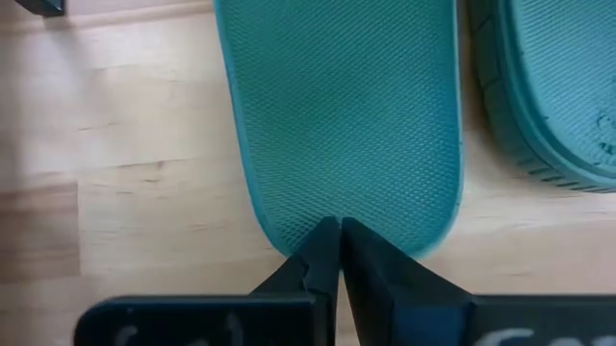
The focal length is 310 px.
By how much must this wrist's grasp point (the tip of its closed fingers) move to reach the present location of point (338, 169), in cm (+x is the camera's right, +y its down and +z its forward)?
(0.1, -2.1, 1.2)

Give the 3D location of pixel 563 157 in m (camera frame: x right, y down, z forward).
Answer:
(0.093, -0.007, 0.113)

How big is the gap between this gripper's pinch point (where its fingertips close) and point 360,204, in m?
0.017

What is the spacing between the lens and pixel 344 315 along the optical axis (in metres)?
0.128

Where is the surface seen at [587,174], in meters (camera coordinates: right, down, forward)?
(0.102, 0.000, 0.114)

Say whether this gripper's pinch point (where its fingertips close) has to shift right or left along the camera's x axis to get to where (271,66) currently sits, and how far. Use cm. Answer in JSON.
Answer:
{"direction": "left", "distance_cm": 2.5}

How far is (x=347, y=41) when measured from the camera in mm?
123

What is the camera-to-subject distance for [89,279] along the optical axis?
0.123 metres

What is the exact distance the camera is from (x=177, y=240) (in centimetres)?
12.5

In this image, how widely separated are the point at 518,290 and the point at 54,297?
19.3 centimetres

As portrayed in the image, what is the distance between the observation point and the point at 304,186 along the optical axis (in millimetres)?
122

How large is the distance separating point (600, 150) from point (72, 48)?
21.5cm

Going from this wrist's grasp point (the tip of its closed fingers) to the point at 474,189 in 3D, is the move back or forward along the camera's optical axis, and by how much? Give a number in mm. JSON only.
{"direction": "forward", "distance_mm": 29}

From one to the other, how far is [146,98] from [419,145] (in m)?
0.116

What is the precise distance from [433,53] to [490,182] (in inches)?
2.47

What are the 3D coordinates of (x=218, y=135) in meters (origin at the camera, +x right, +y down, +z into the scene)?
(-0.039, -0.017, 0.131)

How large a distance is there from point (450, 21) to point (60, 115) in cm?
16.7

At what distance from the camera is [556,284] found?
0.450 feet

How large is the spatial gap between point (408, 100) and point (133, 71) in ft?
0.384

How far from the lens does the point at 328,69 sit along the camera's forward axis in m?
0.123

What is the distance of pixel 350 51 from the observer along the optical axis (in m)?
0.123

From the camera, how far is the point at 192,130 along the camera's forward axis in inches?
5.16
